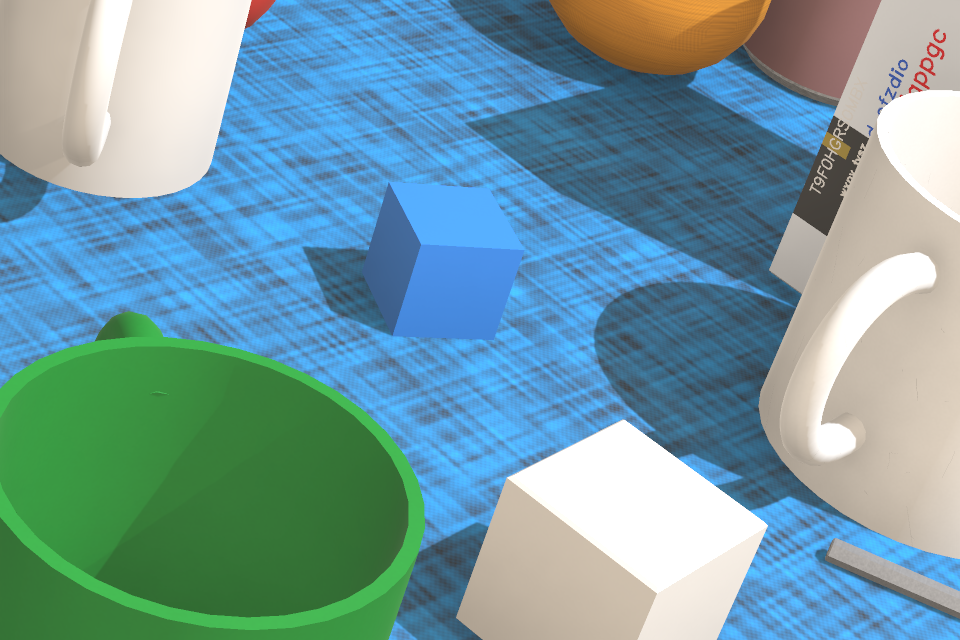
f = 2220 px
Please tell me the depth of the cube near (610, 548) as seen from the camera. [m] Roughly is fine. 0.46 m
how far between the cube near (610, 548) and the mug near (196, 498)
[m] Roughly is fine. 0.09 m
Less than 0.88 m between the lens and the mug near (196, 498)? Yes
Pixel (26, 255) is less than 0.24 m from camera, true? No
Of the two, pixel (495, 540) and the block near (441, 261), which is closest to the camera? Pixel (495, 540)
